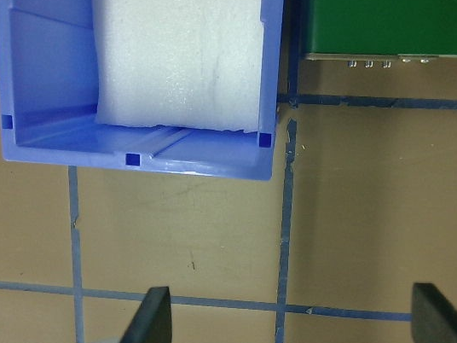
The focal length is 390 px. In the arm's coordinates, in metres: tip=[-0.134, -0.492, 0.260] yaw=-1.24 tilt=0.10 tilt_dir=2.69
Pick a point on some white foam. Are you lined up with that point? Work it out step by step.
White foam: at (178, 26)
Spot straight below the gripper: (287, 163)
Offset right in the picture ≈ -0.104 m
Offset up in the picture ≈ 0.137 m
Picture right, in the arm's axes = (cos(yaw), sin(yaw)) = (cos(-1.24), sin(-1.24)) = (0.325, -0.946)
Picture up, in the arm's axes = (-sin(yaw), cos(yaw)) = (0.946, 0.325)
Move = offset right × picture right + offset up × picture up = -0.104 × (0.325, -0.946) + 0.137 × (0.946, 0.325) = (0.096, 0.143) m
Target = tip + move = (-0.134, -0.492) + (0.096, 0.143) = (-0.038, -0.349) m
Distance to move = √(0.096² + 0.143²) = 0.172 m
Lined up (within 0.02 m)? 0.172 ≥ 0.02, so no
